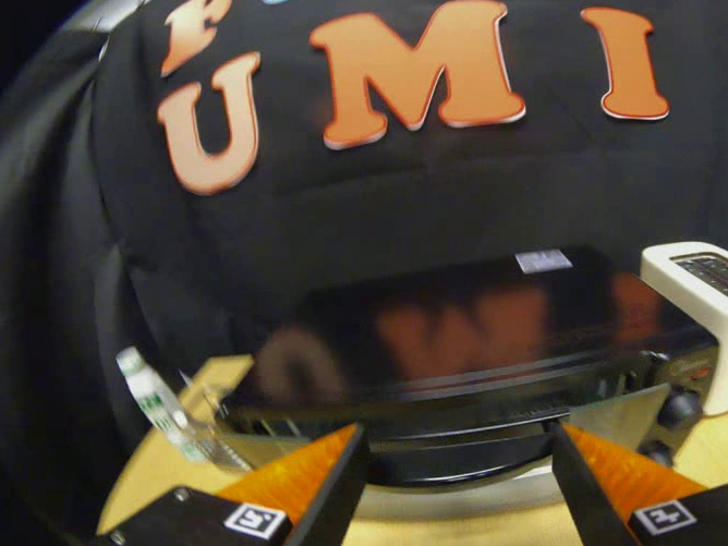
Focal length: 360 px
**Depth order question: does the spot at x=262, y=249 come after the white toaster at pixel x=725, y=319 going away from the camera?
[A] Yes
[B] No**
A

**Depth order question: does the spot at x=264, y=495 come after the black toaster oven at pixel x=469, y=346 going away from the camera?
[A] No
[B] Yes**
A

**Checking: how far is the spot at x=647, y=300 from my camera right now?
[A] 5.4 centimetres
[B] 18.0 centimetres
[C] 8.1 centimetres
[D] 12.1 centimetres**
B

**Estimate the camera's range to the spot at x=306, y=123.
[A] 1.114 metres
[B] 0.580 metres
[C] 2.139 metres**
B

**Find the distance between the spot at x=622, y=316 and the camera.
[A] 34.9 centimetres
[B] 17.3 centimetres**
B

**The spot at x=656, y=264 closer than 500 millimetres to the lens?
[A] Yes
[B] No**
A

